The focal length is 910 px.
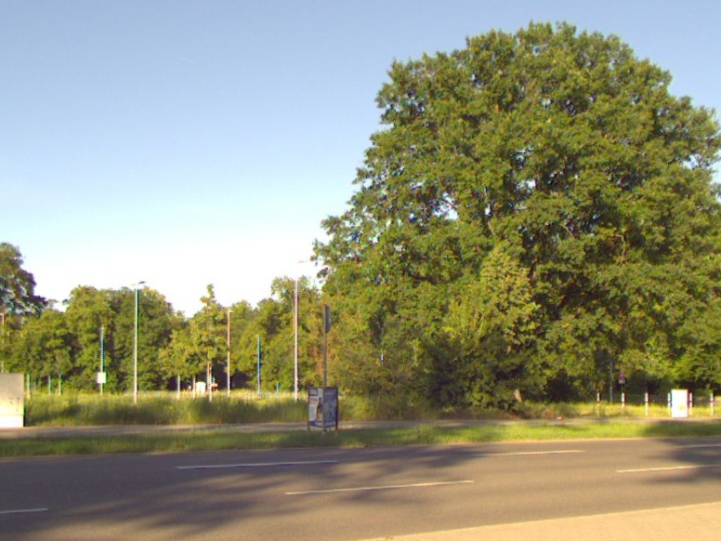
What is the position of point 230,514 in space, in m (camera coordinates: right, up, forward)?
(-1.28, -2.30, 8.77)

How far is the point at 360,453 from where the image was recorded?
15.6 metres

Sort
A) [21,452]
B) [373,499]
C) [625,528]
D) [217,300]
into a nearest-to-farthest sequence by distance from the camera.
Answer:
[625,528]
[373,499]
[21,452]
[217,300]

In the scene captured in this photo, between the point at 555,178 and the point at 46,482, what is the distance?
47.2 m

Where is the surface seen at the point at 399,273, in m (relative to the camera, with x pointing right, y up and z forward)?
(1.99, -0.21, 47.85)

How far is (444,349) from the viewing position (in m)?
33.3

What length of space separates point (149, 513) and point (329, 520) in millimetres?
1804

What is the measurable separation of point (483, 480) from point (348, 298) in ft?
115

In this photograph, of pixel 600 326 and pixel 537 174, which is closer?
pixel 537 174

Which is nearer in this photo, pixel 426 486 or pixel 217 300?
pixel 426 486

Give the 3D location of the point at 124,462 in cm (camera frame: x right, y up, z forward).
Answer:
(-359, -279, 1349)

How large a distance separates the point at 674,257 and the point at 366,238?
1560 centimetres

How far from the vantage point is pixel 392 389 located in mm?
32158

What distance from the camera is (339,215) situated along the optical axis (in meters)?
53.0

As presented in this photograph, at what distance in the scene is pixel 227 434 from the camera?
766 inches

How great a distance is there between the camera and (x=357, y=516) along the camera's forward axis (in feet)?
29.2

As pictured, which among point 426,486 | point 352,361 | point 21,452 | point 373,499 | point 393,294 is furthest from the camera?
point 393,294

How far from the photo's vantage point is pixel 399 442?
18760mm

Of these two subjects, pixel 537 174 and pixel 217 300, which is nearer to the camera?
pixel 537 174

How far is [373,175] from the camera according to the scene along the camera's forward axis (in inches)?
2113

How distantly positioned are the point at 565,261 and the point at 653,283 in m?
4.52

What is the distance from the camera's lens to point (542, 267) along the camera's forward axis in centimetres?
4937

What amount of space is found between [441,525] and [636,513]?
77.5 inches
